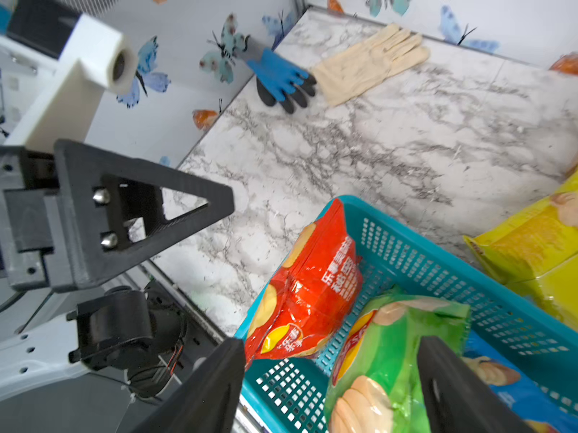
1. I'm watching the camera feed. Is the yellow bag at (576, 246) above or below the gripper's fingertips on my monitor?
Above.
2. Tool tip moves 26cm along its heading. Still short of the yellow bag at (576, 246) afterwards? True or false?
False.
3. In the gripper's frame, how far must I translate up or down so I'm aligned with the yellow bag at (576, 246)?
Down 7.6cm.
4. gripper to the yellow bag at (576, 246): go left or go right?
Right.
